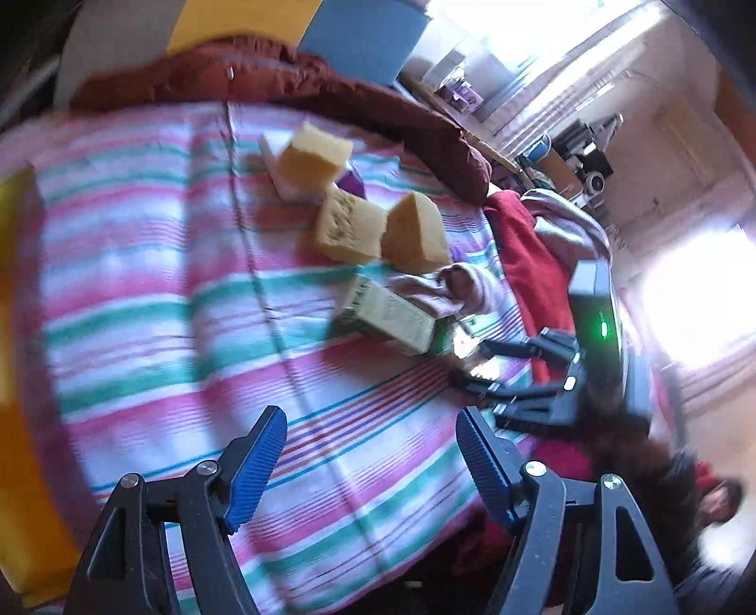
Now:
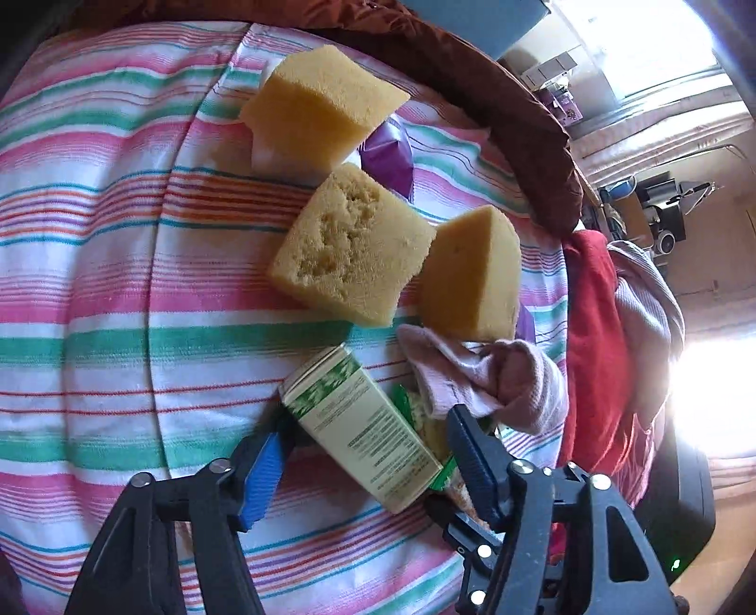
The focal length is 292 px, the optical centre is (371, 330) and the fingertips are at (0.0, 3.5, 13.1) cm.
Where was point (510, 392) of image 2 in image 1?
[463, 294]
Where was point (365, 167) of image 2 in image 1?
[340, 187]
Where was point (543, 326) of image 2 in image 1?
[481, 264]
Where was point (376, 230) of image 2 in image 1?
[358, 215]
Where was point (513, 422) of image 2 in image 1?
[473, 310]
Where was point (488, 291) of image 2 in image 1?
[424, 235]
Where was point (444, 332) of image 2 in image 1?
[408, 265]
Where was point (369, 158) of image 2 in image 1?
[338, 182]
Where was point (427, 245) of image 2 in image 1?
[385, 219]
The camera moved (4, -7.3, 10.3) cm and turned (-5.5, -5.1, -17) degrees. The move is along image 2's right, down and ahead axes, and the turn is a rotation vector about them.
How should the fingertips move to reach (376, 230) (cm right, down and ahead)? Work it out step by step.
In image 1: (358, 215)
Lens distortion: small
Without the rotation = (358, 215) rotated by (5.5, 5.1, 17) degrees = (424, 186)
Parallax in x = 424 − 376 = 48 px
Pixels from centre = 424 − 371 = 53 px
Depth = (focal length × move right − pixels from centre × move ahead) / parallax = (292 × 4 − 53 × 10.3) / 48 = (1168 − 545.9) / 48 = 622.1 / 48 = 13.0 cm
Right of the camera ≈ 0.2 cm
Down from the camera ≈ -4.7 cm
Offset = (right, down, depth) − fingertips = (0.2, -4.7, 13.0) − (0.0, 3.5, 13.1) = (0.2, -8.2, -0.1) cm
Between the fingers? no
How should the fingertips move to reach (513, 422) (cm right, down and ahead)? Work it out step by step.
In image 1: (473, 310)
Lens distortion: too large to triangulate
Depth by eye ≈ 13.2 cm
Right of the camera ≈ 7.3 cm
Down from the camera ≈ 4.7 cm
Offset = (right, down, depth) − fingertips = (7.3, 4.7, 13.2) − (0.0, 3.5, 13.1) = (7.3, 1.2, 0.1) cm
Between the fingers? no
